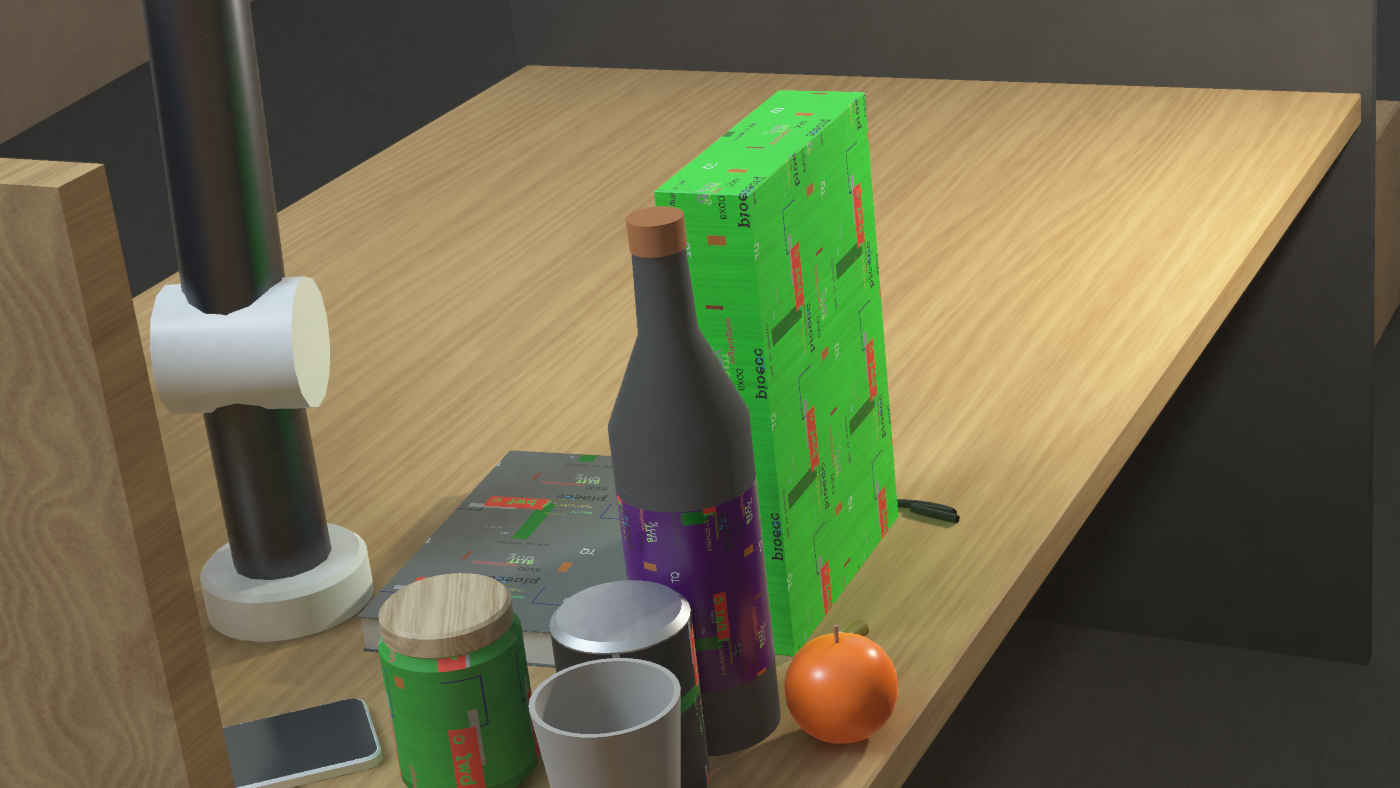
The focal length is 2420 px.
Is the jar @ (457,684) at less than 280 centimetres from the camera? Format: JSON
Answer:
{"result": true}
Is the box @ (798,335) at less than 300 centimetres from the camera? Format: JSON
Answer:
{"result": true}
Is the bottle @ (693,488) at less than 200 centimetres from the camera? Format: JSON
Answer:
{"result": true}
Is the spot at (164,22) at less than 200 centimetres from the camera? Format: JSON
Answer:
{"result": true}
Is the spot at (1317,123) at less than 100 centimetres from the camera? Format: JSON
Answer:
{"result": false}
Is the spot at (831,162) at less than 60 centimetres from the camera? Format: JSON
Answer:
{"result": false}
